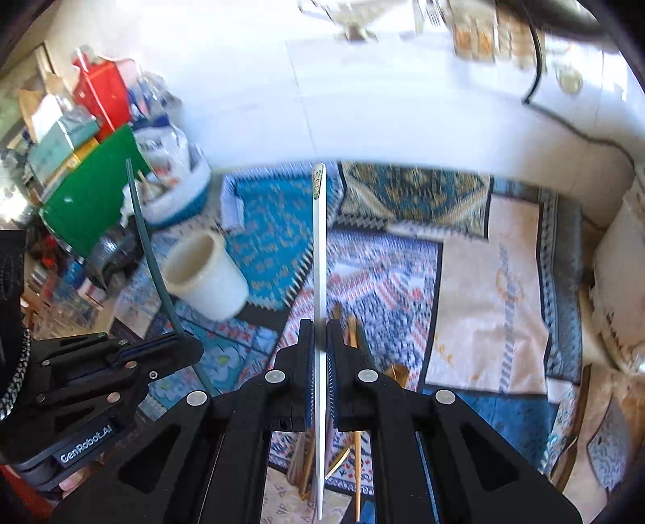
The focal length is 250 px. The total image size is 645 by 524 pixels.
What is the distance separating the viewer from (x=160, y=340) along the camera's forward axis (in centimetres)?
12.8

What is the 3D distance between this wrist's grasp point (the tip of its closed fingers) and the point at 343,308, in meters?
0.170

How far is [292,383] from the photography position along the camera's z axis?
0.252 ft

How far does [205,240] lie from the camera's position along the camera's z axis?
0.945 ft

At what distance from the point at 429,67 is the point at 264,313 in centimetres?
38.1

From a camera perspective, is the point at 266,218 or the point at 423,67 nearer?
the point at 423,67

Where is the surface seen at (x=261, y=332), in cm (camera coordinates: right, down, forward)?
(-6.8, 8.2, 29.7)

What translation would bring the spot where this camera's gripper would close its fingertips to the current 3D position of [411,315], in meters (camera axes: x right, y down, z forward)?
(0.110, 0.021, 0.140)

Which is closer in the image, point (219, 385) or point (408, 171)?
point (219, 385)

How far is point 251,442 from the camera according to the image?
0.166 feet

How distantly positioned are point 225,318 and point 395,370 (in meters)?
0.226

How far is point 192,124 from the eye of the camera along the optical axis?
407mm

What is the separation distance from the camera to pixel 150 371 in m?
0.103

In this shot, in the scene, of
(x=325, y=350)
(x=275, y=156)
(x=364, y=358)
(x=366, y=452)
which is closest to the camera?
(x=364, y=358)

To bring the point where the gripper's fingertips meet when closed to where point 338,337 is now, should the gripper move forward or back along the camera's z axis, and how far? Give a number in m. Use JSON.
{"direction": "back", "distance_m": 0.026}

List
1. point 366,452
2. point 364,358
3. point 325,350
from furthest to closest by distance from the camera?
point 366,452
point 325,350
point 364,358

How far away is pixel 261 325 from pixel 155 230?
291mm

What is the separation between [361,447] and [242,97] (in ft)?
1.674

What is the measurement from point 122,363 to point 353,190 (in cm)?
39.3

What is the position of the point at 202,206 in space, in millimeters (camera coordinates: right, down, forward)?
(-235, -126, 472)

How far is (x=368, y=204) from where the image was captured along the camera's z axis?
390 mm

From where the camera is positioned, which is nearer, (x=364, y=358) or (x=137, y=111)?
(x=364, y=358)

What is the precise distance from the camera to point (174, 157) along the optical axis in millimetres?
355

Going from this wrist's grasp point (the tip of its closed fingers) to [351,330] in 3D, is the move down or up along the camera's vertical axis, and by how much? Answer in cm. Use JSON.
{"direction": "down", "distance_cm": 3.6}

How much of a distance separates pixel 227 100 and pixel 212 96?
34 mm

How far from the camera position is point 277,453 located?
20.8cm

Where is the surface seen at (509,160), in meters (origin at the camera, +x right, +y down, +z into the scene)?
(0.276, -0.151, 0.249)
